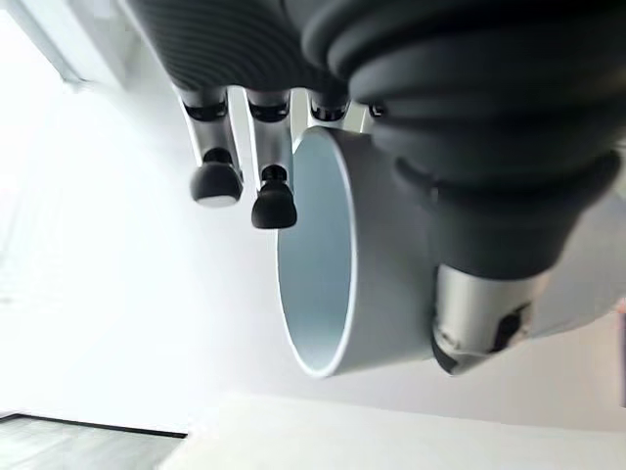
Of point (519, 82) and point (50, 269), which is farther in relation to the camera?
point (50, 269)

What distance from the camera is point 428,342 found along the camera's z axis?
0.333 feet

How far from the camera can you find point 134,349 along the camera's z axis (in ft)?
4.40

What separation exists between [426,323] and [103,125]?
1752mm

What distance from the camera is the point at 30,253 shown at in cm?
144.8

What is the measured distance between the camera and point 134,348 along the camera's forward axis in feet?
4.40

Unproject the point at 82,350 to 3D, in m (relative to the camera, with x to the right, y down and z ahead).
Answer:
(-1.078, 0.441, 1.393)

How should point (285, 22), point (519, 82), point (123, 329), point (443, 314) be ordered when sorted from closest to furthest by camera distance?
point (519, 82) → point (285, 22) → point (443, 314) → point (123, 329)

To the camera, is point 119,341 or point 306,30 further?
point 119,341

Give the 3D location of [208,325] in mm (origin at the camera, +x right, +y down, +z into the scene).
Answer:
(-463, 303, 1277)

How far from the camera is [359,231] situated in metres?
0.09

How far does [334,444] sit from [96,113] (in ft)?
5.45

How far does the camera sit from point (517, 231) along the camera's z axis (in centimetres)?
6.2

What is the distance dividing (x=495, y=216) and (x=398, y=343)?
5.3 centimetres

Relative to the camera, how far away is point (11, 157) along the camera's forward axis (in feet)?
4.51

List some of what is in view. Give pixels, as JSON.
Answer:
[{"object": "cup", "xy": [342, 273]}]

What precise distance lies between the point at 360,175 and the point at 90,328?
5.592ft

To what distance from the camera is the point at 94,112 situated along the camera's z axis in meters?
1.40
